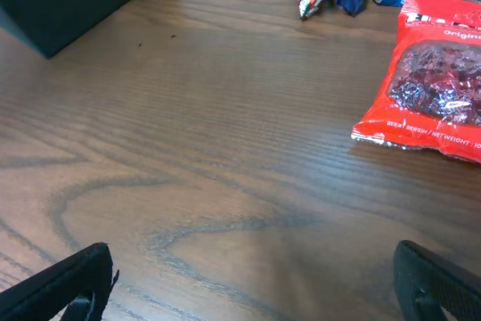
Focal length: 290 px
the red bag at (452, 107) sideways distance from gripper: right 129mm
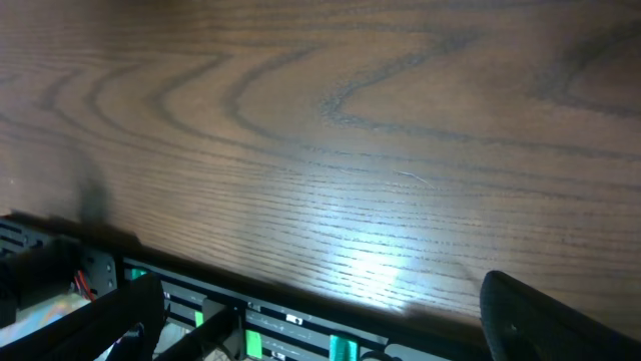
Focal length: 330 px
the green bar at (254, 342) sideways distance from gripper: left 58mm
